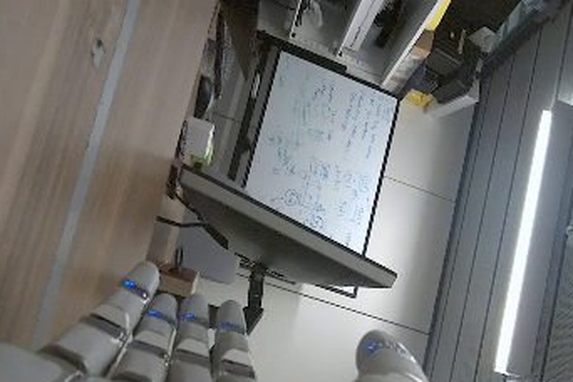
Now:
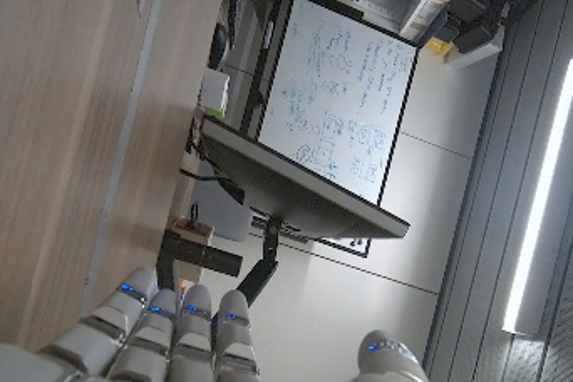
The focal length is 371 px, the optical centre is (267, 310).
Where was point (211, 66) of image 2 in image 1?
[196, 115]
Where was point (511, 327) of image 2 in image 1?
[503, 368]
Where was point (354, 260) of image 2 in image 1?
[343, 300]
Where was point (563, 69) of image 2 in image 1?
[537, 120]
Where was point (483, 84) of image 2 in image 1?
[462, 133]
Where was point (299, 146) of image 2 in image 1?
[286, 190]
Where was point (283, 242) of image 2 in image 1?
[271, 284]
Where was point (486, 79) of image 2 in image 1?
[465, 128]
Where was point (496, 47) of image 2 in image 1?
[473, 99]
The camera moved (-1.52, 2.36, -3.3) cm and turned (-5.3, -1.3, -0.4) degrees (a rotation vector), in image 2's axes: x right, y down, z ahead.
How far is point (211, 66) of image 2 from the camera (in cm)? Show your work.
In image 1: (196, 115)
Lens distortion: small, but non-square pixels can throw off triangulation
Depth by eye: about 99.7 cm
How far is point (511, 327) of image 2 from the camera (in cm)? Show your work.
In image 1: (503, 368)
Lens distortion: small
Corrected for the turn = (503, 368) rotated by (5.3, 1.3, 0.4) degrees = (512, 336)
Shift in y = 336 - 327 = 9 px, too small to triangulate
Depth by eye: about 169.4 cm
